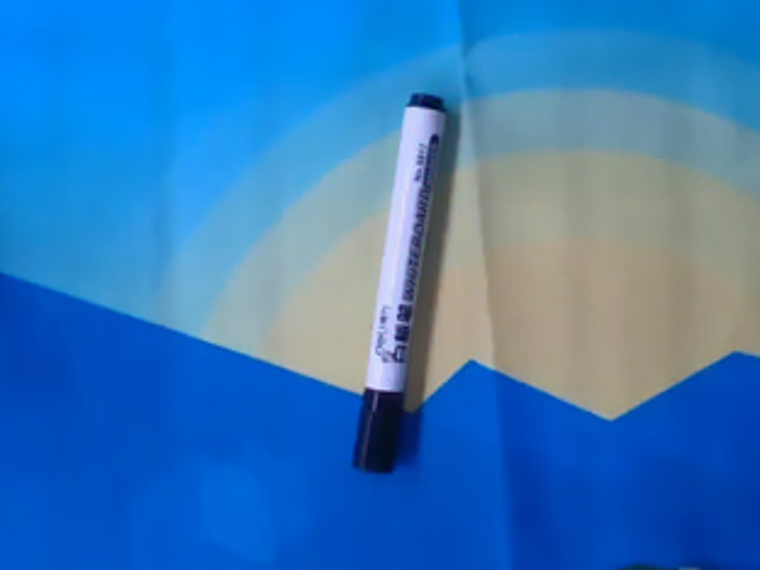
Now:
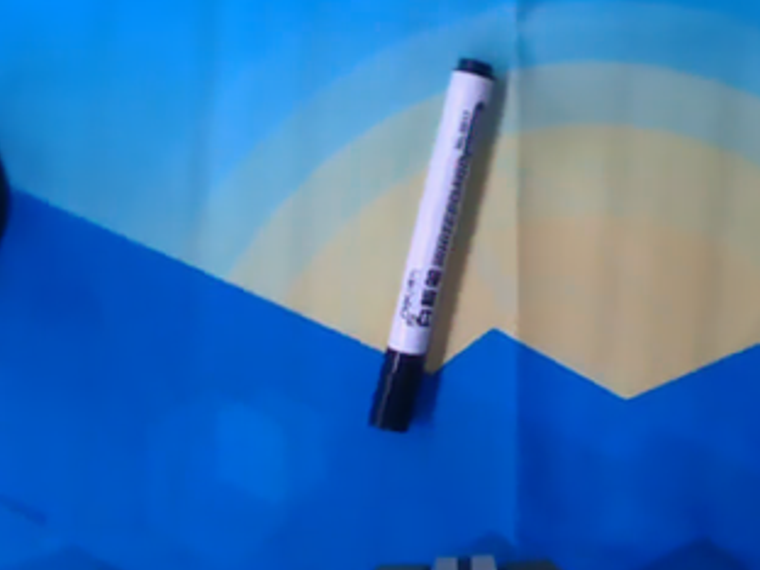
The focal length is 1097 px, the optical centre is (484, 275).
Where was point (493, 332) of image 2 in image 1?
[470, 364]
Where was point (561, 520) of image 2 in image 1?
[537, 556]
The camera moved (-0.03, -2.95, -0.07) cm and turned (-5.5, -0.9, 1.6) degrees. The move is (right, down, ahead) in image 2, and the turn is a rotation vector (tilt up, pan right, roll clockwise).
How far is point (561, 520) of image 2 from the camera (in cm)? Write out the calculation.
Same point in image 1: (537, 556)
Lens distortion: small
Without the rotation = (537, 556) rotated by (5.5, 0.9, -1.6) degrees = (559, 445)
Shift in y = 445 - 520 = -75 px
Pixels from centre = 445 - 275 = 170 px
Depth = (focal length * move down - pixels from centre * move ahead) / shift = (1097 * (-2.95) - 170 * (-0.07)) / (-75) = (-3236.15 - (-11.9)) / (-75) = -3224.25 / (-75) = 43.0 cm
